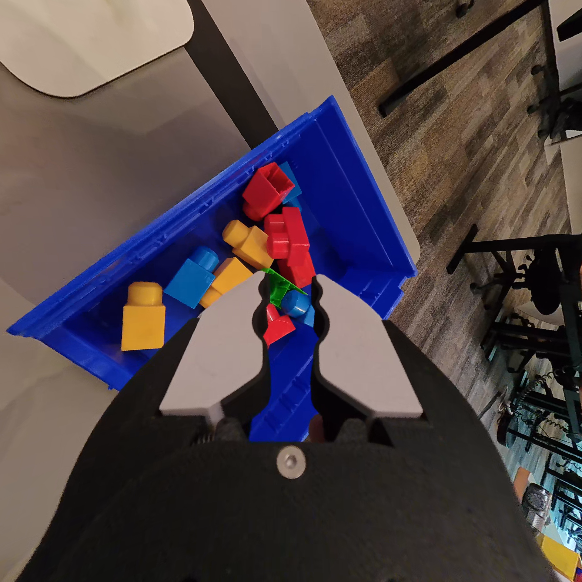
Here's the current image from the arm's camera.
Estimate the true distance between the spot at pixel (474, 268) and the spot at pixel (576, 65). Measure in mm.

approximately 2665mm

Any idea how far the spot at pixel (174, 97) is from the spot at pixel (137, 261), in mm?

approximately 175mm

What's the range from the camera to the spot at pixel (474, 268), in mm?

approximately 2212mm

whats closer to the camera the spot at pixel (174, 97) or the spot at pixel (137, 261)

the spot at pixel (137, 261)

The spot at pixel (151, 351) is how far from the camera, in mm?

approximately 245mm

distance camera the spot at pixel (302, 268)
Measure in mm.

approximately 283mm

